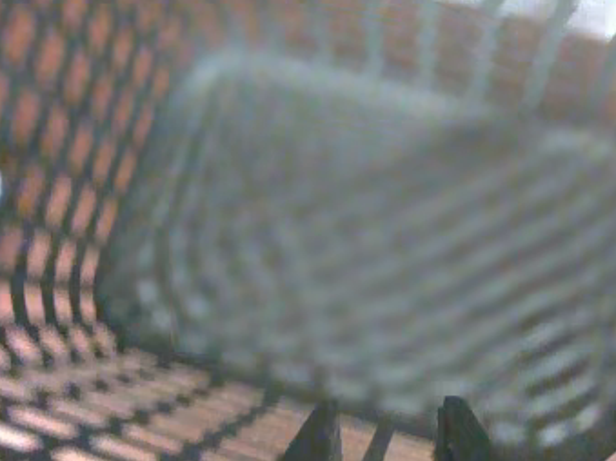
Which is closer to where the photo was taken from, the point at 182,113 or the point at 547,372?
The point at 547,372 is in front.

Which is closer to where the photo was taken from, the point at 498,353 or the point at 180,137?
The point at 498,353 is in front.

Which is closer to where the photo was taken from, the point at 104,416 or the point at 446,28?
The point at 104,416 is in front.

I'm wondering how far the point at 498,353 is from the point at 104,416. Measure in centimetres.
They're about 23 centimeters apart.

